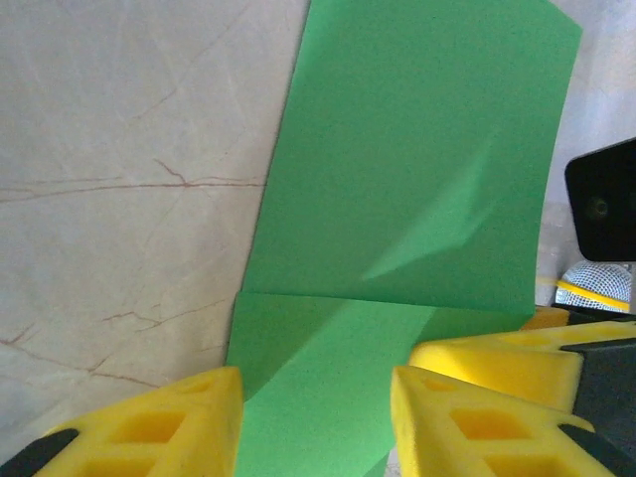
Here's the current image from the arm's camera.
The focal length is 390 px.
1. What depth would a depth sensor at the camera report for point x=551, y=293 in cm? Number only.
31.2
2. Can you tell me whether point x=249, y=75 or point x=603, y=128 is closer to the camera?
point x=249, y=75
3. In this picture, how far from the camera is point x=527, y=426 in cm? Number only.
6.3
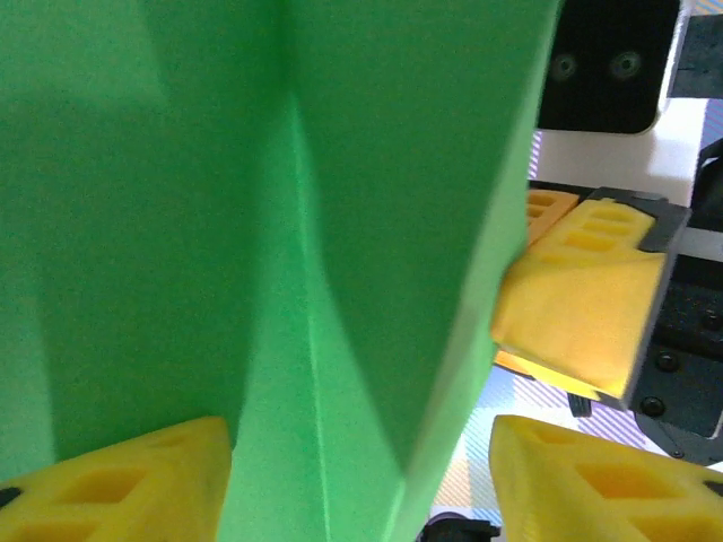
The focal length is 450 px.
4. What depth would a depth sensor at the camera report for point x=716, y=320 in cm? Number only.
13.2
5. Can you tell me whether point x=174, y=174 or point x=616, y=163 is closer to the camera?
point x=174, y=174
6. In this picture, how far from the camera is point x=433, y=344 in cm? Number only.
8.7
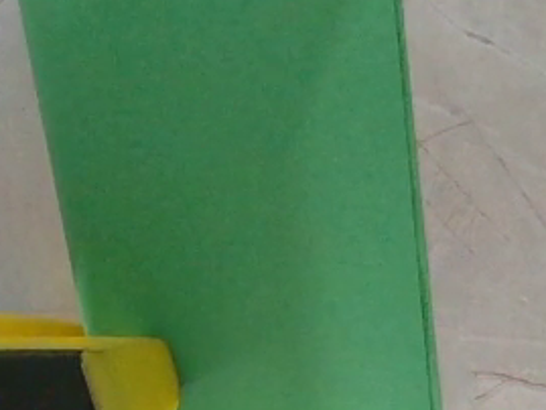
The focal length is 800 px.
7. What depth would a depth sensor at the camera report for point x=297, y=51 in cm? Number only.
16.2
8. Can you tell me whether point x=540, y=388 or point x=307, y=51 is closer to the camera?
point x=540, y=388
9. In this picture, how far from the camera is point x=285, y=246 in cm? Number only.
17.2
